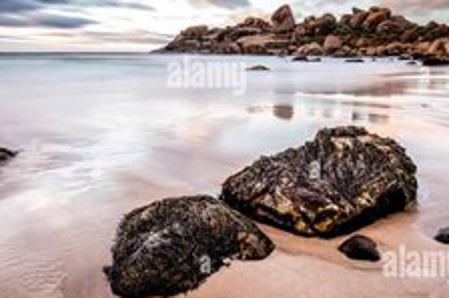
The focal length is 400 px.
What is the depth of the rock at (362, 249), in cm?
350.0
